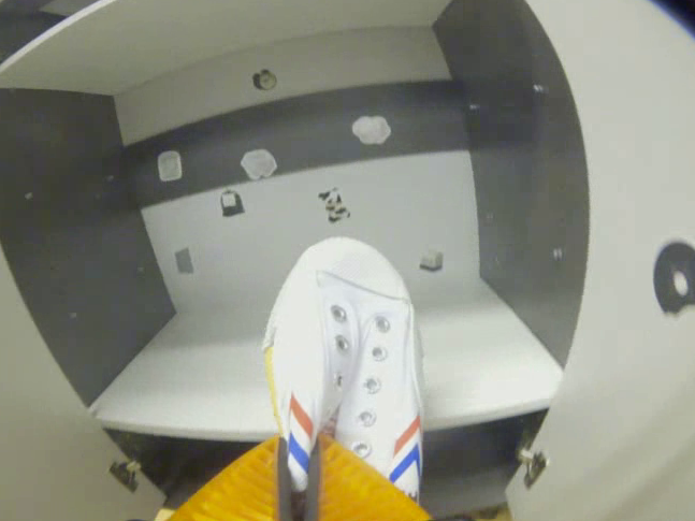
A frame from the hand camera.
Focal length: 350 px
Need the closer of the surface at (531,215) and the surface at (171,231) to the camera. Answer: the surface at (531,215)
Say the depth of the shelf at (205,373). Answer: 0.346 meters
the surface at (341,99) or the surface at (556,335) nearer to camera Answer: the surface at (556,335)
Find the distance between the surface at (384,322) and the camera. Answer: 0.164 meters
